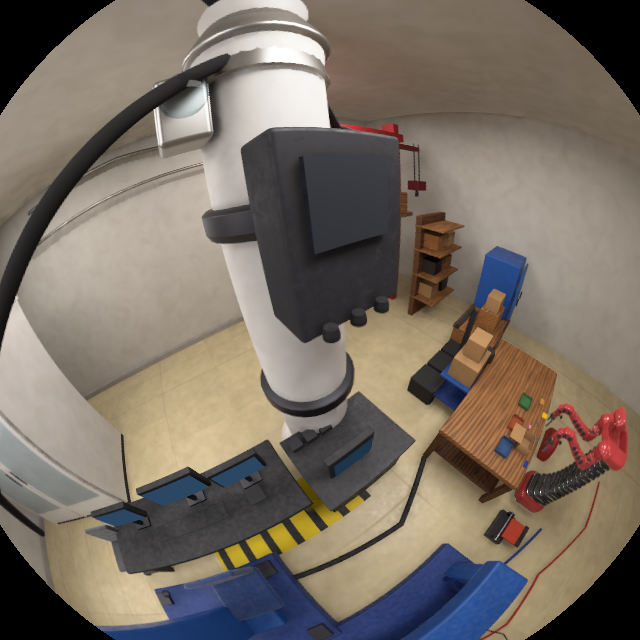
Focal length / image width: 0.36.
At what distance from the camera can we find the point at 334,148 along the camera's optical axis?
22.21 inches

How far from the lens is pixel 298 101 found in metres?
0.64

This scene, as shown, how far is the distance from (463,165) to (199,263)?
228.78 inches

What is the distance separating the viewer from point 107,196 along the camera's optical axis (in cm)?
233.1

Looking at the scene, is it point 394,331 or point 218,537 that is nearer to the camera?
point 218,537

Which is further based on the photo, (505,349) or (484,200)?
(484,200)

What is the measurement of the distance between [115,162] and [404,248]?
22.749 feet

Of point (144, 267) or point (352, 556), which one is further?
point (144, 267)

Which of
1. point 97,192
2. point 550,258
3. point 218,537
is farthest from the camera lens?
point 550,258

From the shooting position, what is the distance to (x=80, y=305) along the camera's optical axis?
8.858 ft

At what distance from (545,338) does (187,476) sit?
6196mm

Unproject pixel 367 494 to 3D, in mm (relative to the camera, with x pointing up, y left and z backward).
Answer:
(-1970, -536, -2025)

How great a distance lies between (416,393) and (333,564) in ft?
8.18

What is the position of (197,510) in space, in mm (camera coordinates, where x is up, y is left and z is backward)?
(-1733, 1114, -1356)

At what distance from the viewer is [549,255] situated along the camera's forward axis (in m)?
2.63

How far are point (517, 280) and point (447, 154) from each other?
301.6 cm

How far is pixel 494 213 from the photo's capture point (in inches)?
130.27

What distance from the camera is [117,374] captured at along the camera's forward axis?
12.107 feet

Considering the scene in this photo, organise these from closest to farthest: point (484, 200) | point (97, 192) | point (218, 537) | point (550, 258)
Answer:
point (218, 537), point (97, 192), point (550, 258), point (484, 200)

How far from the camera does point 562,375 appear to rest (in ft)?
8.39

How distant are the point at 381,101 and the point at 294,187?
4580 mm

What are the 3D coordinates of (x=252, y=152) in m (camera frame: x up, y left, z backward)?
(0.518, 0.209, -0.555)

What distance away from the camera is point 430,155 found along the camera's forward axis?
378.4 centimetres
